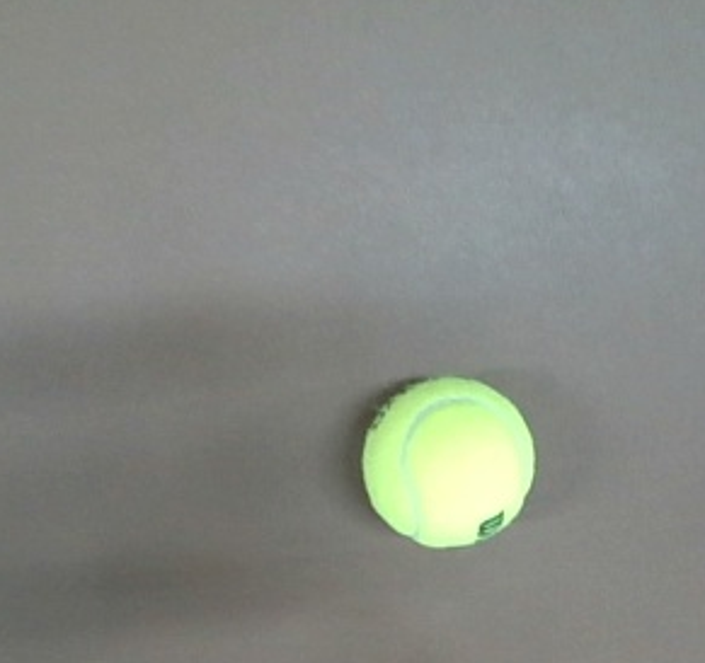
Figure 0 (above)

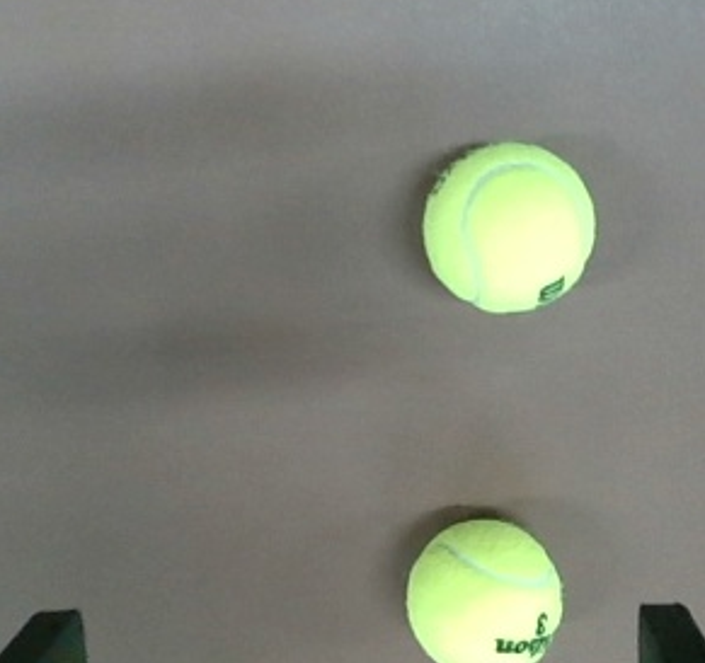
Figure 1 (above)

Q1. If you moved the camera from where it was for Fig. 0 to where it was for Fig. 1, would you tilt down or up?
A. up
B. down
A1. B.

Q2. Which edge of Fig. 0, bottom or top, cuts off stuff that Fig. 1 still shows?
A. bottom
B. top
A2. A.

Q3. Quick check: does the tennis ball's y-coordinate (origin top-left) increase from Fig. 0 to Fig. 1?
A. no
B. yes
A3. A.

